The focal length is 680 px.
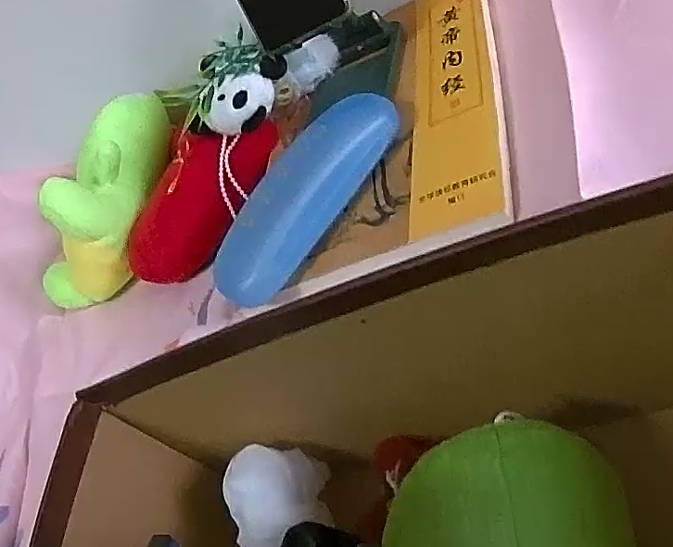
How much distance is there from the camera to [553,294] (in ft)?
0.63

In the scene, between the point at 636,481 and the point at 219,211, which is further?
the point at 219,211

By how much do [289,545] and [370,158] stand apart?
0.824 feet

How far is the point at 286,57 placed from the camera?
0.48m

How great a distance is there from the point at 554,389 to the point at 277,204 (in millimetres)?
211

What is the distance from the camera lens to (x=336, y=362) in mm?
235

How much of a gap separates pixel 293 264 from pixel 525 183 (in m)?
0.13

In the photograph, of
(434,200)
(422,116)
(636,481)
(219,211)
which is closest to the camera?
(636,481)

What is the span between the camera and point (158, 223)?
484 millimetres

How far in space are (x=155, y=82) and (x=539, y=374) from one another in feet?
1.57

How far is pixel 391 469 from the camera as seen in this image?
26.1cm

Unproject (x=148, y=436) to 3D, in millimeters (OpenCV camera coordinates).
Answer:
(-83, 71, 291)

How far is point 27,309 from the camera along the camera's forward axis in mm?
605

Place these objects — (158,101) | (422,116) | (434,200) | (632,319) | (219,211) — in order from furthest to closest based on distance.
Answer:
(158,101) → (219,211) → (422,116) → (434,200) → (632,319)

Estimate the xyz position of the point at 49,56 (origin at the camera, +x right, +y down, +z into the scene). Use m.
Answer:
(-0.252, -0.206, 0.570)

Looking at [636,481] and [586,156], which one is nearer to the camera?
[636,481]

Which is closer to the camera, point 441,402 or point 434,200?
point 441,402

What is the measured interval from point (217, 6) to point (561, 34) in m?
0.28

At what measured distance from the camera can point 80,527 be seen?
24.9cm

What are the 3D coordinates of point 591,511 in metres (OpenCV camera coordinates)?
(0.072, 0.063, 0.175)

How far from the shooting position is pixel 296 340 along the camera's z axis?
8.96 inches

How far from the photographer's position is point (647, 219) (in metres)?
0.17

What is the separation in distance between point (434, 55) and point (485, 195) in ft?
0.48
